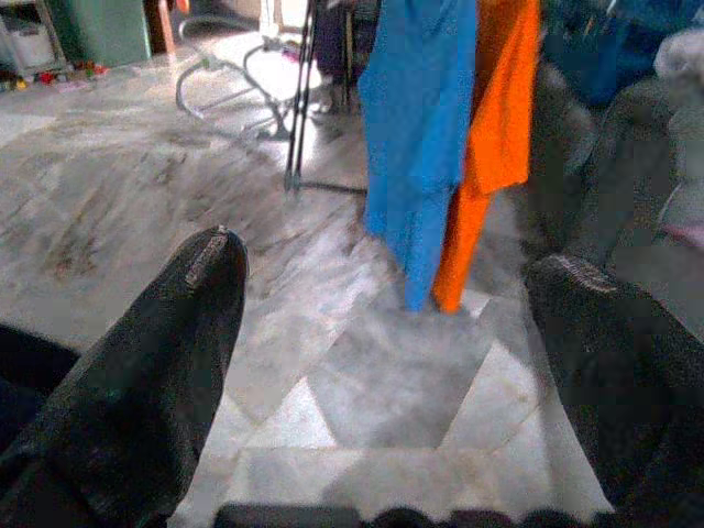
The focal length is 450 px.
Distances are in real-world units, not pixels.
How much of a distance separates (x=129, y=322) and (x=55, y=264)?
4.212ft

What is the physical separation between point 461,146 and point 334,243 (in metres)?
0.588

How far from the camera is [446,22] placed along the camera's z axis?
0.682 metres

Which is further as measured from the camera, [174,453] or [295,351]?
[295,351]

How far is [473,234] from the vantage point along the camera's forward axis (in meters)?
0.901

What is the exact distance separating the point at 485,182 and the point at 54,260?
42.34 inches

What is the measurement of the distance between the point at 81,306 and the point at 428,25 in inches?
37.21

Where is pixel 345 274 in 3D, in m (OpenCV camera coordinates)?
(-0.017, 0.038, 1.178)

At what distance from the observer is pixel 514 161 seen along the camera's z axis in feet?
2.499

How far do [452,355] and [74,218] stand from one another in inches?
44.25

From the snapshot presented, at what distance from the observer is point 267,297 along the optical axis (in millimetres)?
1092

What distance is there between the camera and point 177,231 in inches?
49.97

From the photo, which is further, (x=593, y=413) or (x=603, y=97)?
(x=603, y=97)

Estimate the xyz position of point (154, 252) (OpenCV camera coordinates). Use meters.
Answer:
(-0.533, -0.021, 1.194)

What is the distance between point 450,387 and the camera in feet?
3.042

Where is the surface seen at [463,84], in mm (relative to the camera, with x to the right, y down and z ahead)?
(178, -282, 708)

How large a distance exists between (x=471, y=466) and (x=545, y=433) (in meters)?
0.174

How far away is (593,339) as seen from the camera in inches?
3.04

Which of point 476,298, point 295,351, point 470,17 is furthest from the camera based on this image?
point 476,298

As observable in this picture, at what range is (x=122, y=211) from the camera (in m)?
1.326

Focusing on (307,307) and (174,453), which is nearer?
(174,453)

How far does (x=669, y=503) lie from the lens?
6.1 cm

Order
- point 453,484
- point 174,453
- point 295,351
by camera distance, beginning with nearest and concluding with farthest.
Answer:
point 174,453
point 453,484
point 295,351
